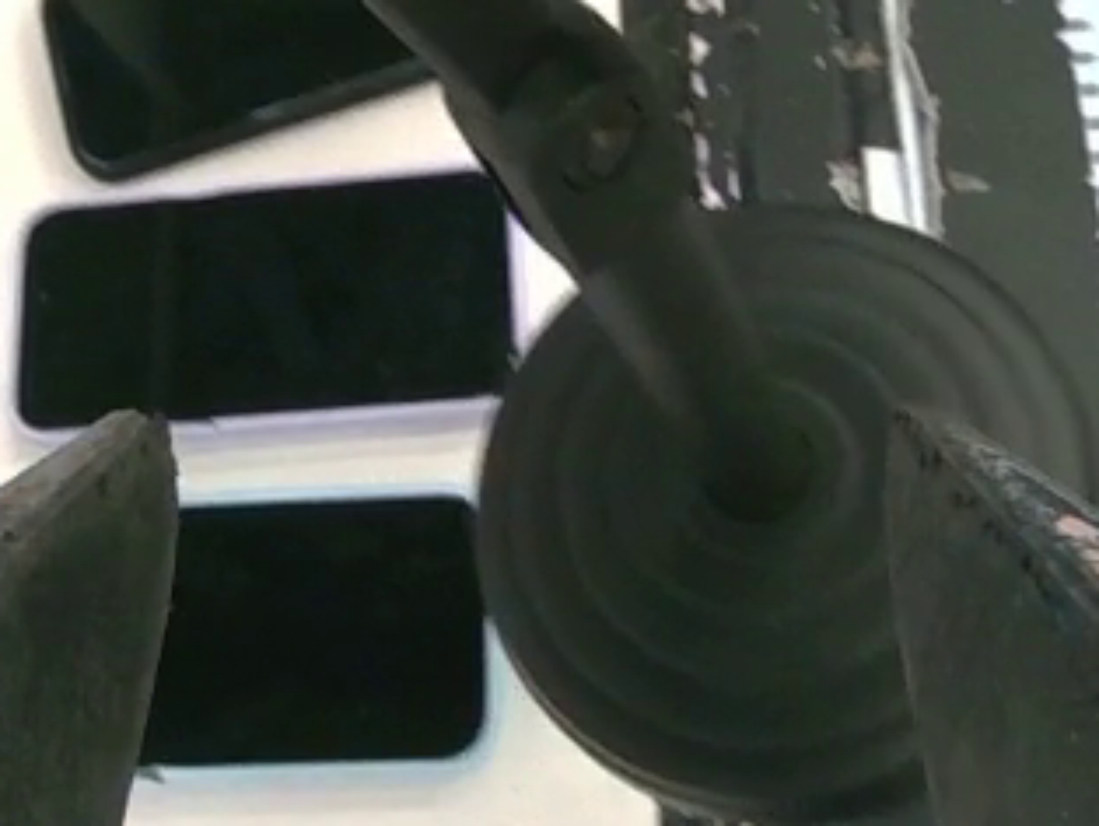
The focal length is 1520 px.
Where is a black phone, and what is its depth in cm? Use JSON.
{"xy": [288, 302], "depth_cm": 43.3}
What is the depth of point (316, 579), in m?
0.404
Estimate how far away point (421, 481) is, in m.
0.420
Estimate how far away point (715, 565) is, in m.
0.238
